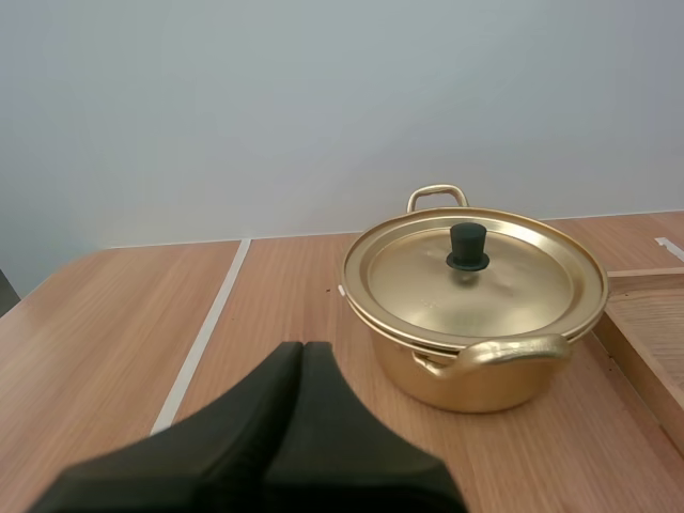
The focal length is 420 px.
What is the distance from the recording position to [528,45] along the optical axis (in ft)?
1.28

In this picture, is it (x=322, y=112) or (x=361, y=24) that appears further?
(x=322, y=112)

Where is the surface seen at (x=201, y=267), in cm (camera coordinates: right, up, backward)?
(-16.3, -1.3, -45.7)

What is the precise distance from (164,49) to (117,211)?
199mm

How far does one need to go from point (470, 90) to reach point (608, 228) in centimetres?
21.7

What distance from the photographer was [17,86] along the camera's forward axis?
416 mm

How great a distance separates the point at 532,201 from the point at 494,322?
0.953ft

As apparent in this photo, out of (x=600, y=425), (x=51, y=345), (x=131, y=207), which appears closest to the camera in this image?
(x=600, y=425)

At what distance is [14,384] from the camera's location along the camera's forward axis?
321mm

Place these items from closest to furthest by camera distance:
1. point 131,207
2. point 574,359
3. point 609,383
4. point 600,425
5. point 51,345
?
point 600,425 → point 609,383 → point 574,359 → point 51,345 → point 131,207

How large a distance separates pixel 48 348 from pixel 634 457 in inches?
17.30

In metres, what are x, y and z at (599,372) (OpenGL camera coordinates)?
(0.173, -0.081, -0.286)

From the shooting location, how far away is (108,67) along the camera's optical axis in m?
0.41

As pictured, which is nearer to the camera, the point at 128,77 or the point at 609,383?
the point at 609,383

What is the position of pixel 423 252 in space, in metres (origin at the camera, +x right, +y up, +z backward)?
(0.054, 0.002, -0.302)

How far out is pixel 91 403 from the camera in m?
0.30

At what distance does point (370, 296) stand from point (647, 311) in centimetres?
22.6

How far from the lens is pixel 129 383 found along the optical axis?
0.31 metres

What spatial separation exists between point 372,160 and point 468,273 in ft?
0.74

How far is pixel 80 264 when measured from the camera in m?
0.49

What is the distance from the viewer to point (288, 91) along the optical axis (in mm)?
417

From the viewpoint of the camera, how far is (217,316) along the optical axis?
14.84 inches

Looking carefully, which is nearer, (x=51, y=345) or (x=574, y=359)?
(x=574, y=359)
